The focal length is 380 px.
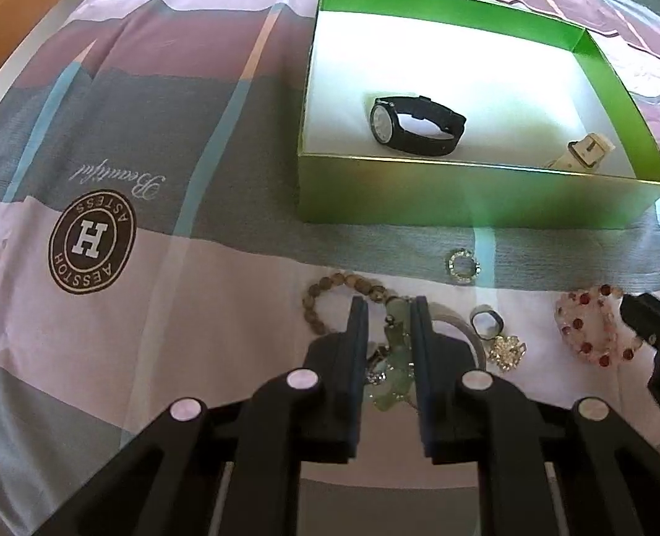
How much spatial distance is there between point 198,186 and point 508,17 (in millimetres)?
309

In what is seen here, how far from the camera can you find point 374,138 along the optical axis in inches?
10.73

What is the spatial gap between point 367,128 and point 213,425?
0.816 ft

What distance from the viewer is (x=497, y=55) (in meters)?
0.31

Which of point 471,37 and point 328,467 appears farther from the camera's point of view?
point 471,37

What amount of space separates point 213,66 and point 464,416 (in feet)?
1.11

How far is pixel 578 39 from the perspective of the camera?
0.27 m

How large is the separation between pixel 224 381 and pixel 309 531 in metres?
0.10

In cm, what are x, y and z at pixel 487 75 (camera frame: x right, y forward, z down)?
(15.0, 31.2, -18.6)

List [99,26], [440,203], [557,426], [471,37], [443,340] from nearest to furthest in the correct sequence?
[557,426] → [443,340] → [440,203] → [471,37] → [99,26]

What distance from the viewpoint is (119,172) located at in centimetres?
25.5

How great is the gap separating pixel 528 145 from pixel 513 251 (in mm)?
109

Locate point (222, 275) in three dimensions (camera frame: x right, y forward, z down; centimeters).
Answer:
(-6.6, 22.9, 0.6)

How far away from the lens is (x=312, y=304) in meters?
0.23

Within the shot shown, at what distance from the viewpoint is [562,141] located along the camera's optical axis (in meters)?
0.28

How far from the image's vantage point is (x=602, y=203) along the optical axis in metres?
0.21

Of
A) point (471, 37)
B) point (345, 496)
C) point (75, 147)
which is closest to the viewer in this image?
point (345, 496)

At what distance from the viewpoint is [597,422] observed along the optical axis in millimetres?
62

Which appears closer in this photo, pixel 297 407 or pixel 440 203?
pixel 297 407

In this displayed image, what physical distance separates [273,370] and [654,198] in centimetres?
29.2

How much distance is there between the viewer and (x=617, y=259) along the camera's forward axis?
0.789ft

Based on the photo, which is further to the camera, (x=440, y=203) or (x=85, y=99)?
(x=85, y=99)

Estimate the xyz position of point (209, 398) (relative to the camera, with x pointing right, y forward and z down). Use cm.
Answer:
(-7.0, 20.1, 7.5)
